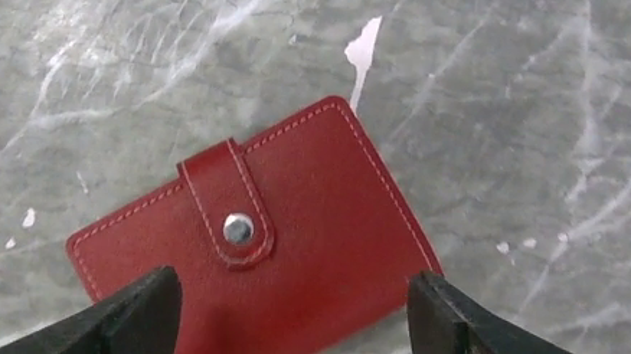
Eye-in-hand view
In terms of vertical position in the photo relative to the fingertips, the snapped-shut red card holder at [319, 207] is further up.
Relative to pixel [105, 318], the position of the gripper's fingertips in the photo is higher.
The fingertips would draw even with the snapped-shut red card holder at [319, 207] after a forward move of 0.038 metres.
